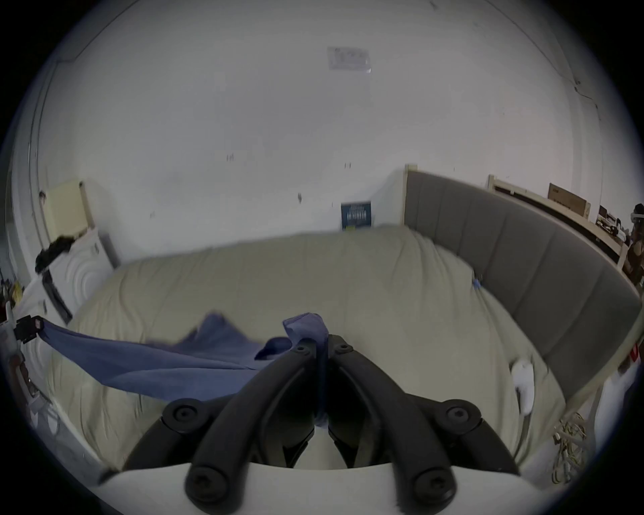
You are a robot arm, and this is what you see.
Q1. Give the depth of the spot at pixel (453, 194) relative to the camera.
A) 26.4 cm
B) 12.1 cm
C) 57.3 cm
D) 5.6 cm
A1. C) 57.3 cm

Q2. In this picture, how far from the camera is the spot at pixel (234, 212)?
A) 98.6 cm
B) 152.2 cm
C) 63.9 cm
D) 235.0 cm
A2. A) 98.6 cm

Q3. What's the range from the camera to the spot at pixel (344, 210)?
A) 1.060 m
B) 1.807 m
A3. A) 1.060 m

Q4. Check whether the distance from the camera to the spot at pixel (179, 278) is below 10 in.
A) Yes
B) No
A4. B) No

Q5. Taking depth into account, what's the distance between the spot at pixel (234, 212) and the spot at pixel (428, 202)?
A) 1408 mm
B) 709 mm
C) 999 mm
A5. C) 999 mm

